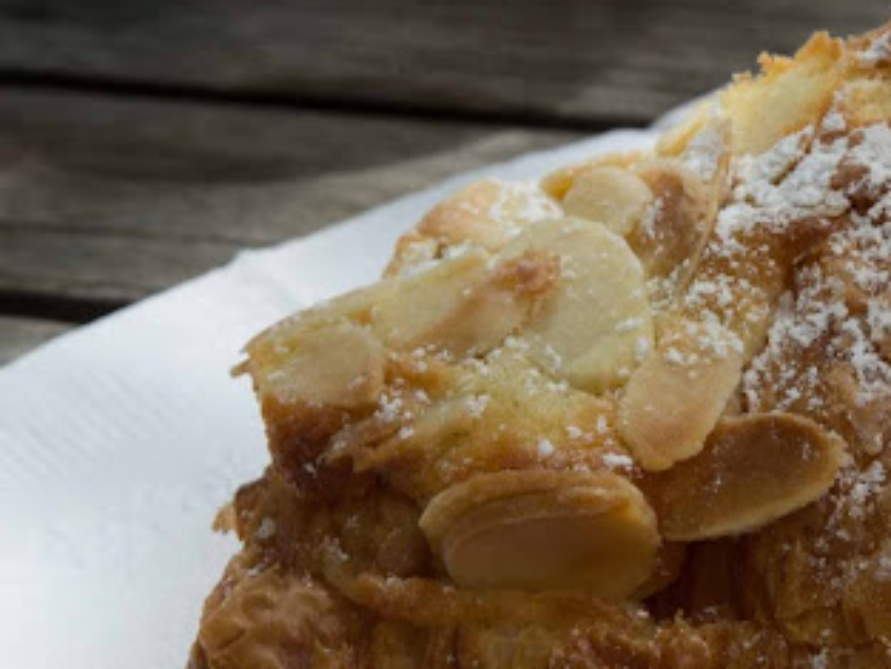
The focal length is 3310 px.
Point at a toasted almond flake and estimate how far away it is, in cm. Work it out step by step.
Position in the image: (545, 533)
Edge pixels: (419, 525), (656, 539)
Size in pixels = sqrt((656 - 419)**2 + (539 - 525)**2) = 237 px
Physical size ~ 2.2 cm
Distance = focal length * physical size / size in pixels = 3310 * 2.2 / 237 = 30.7 cm
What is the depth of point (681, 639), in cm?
31.1
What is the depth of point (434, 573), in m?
0.32
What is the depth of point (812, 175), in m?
0.33
